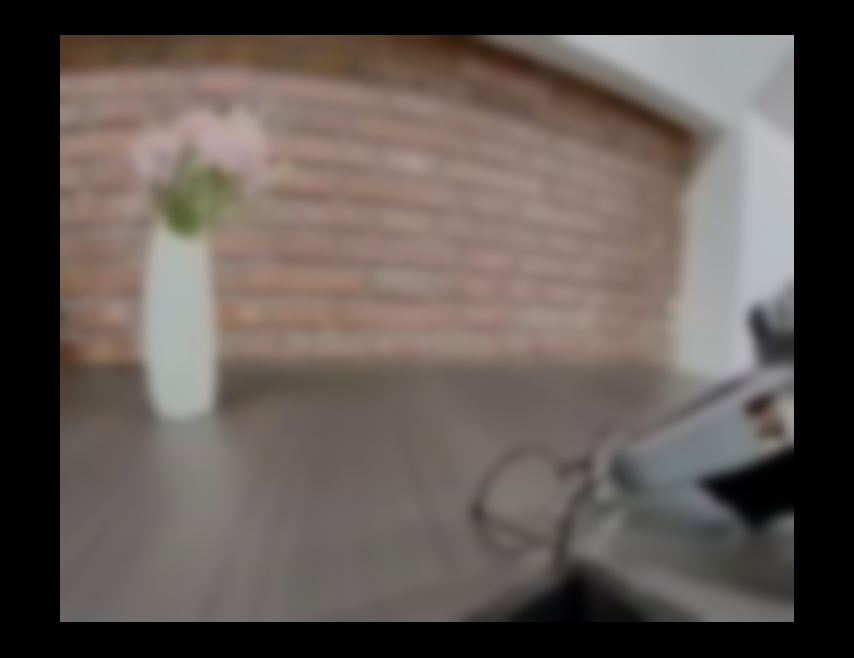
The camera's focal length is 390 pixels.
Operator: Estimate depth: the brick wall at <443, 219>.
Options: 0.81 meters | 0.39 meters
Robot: 0.81 meters
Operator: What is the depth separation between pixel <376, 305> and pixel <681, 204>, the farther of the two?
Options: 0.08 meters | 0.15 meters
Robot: 0.15 meters
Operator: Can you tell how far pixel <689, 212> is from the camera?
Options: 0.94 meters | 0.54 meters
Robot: 0.94 meters
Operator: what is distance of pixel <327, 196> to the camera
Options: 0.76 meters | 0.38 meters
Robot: 0.76 meters
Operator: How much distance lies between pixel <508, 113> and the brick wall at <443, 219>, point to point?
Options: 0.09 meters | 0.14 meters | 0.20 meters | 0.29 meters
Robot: 0.29 meters
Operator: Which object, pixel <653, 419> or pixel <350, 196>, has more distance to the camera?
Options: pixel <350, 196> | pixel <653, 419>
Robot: pixel <350, 196>
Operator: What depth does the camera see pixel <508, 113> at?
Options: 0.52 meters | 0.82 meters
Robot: 0.82 meters
